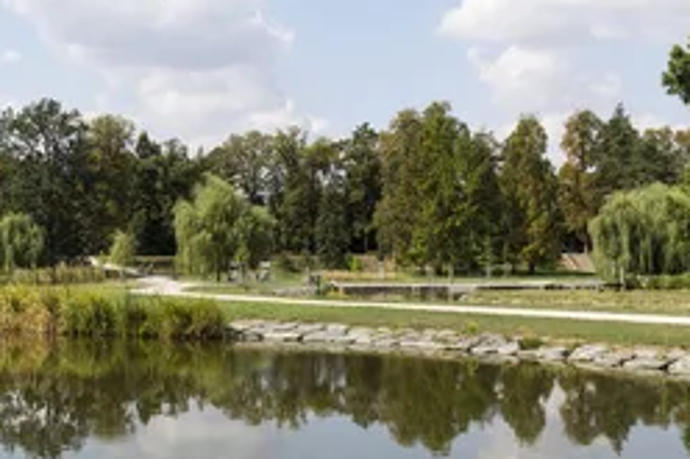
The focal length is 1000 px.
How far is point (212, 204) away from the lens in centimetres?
4735

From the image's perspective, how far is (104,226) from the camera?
7758cm

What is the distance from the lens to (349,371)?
21.6 m

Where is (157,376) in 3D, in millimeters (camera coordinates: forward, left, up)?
(20210, 3895, -3058)

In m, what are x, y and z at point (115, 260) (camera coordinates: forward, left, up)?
(63.17, 14.85, -1.98)

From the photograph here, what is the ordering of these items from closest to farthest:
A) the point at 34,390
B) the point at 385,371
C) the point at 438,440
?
the point at 438,440 < the point at 34,390 < the point at 385,371

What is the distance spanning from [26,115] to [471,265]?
37118 millimetres

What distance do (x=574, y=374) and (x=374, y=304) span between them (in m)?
13.4

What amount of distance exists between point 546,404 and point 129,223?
201 feet

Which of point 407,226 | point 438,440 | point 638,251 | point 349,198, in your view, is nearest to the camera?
point 438,440

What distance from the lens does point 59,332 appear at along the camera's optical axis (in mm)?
28386

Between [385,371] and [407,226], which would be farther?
[407,226]

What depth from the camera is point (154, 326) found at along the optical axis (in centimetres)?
2807

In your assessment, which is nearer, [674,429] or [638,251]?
[674,429]

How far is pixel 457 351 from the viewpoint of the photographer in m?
24.6

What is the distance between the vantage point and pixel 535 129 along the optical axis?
228 feet

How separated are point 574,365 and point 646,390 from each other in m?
3.72

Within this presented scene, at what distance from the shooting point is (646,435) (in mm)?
14295

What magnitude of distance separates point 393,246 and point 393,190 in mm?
4311

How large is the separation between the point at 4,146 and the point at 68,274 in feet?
100

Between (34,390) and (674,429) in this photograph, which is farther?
(34,390)

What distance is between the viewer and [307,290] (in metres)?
41.9

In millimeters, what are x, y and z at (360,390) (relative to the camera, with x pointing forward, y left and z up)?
(18600, -261, -3022)
